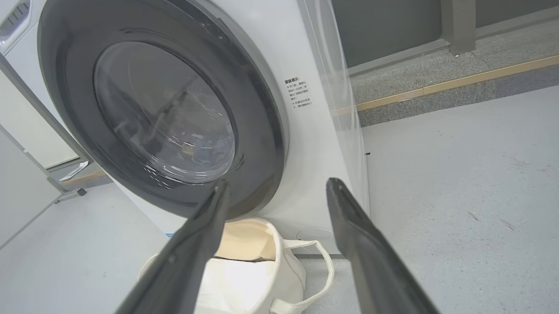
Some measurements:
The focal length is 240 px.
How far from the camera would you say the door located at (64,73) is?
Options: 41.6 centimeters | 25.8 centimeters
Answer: 41.6 centimeters
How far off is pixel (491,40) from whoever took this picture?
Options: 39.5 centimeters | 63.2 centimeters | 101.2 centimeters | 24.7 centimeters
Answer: 101.2 centimeters
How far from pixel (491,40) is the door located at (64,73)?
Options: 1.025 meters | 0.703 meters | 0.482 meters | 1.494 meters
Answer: 1.494 meters
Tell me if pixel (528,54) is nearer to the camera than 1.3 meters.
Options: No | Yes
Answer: Yes
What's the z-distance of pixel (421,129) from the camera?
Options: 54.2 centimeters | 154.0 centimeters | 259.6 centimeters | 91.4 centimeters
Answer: 91.4 centimeters
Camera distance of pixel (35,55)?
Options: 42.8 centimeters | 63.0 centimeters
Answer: 42.8 centimeters
